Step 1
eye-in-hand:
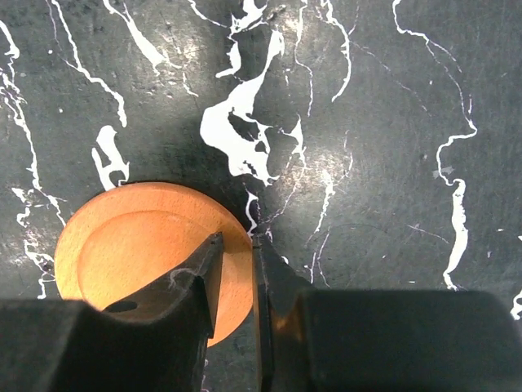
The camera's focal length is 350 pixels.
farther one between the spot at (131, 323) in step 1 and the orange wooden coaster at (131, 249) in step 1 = orange wooden coaster at (131, 249) in step 1
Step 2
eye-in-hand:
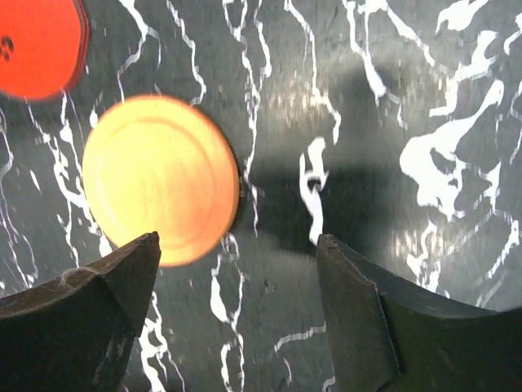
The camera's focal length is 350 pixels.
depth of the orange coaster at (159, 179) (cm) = 18
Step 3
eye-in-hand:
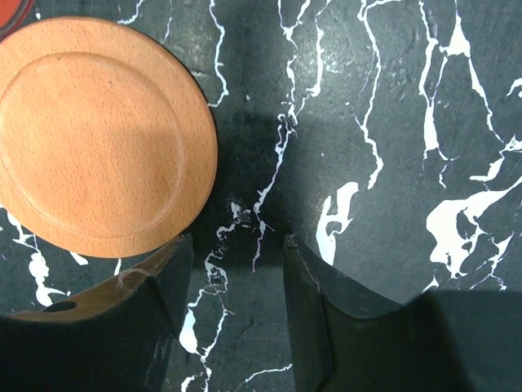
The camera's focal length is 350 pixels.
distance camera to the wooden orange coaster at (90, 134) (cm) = 13
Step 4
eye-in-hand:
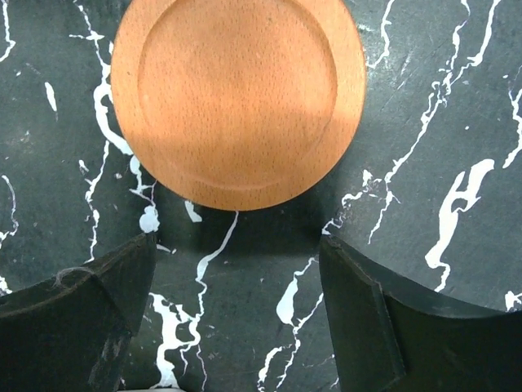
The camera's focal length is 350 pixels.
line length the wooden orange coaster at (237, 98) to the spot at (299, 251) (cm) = 7
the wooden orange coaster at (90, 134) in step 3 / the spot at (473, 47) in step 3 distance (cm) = 14
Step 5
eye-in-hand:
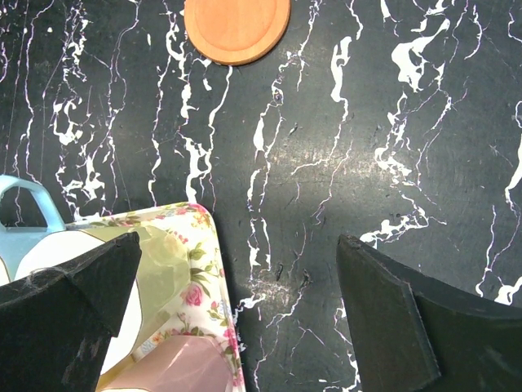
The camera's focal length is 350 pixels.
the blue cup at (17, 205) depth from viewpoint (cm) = 33
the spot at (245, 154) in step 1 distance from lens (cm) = 15
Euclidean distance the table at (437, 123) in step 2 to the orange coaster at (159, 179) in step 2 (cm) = 13
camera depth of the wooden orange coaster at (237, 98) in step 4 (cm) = 13
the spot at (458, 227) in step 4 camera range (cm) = 15
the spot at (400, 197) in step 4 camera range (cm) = 15
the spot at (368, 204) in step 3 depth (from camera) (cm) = 15
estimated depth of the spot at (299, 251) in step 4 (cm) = 16
